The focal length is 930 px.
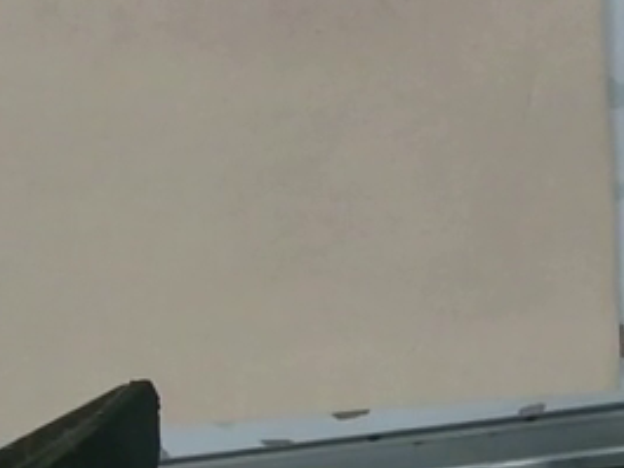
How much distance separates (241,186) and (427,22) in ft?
0.254

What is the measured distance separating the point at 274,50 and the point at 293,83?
11mm

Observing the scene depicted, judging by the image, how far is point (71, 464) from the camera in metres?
0.116

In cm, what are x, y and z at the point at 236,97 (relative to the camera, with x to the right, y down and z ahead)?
(-2.1, -4.0, 27.9)

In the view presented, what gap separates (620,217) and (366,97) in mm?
88

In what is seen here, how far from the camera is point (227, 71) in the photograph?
275 mm

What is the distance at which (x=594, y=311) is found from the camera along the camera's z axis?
302mm

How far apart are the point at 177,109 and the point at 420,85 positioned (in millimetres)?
72

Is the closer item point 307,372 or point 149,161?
point 149,161

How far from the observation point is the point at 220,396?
33.9 cm

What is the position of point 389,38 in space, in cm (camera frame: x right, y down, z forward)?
(2.2, -5.5, 26.4)

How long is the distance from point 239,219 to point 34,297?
7.9cm

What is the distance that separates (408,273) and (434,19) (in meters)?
0.084

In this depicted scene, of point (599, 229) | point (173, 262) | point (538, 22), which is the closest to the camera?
point (538, 22)

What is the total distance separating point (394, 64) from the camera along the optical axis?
267 mm

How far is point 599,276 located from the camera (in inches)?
11.62

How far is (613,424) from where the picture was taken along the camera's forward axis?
1.069ft

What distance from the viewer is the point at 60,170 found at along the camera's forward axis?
29.8 cm

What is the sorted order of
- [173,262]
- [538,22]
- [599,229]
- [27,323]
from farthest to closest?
1. [27,323]
2. [173,262]
3. [599,229]
4. [538,22]

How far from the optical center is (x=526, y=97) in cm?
26.7

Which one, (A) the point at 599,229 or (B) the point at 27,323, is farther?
(B) the point at 27,323

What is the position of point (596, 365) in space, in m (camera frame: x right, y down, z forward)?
(0.100, 0.046, 0.314)
